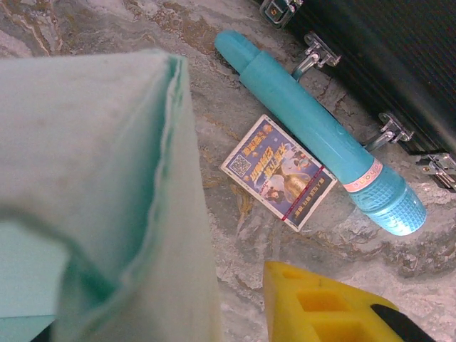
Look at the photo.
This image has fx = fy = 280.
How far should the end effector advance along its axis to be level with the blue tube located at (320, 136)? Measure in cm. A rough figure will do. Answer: 15 centimetres
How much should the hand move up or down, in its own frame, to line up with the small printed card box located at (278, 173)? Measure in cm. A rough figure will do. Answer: down 3 centimetres
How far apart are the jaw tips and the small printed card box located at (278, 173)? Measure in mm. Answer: 152 millimetres
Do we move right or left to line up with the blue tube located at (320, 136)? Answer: right
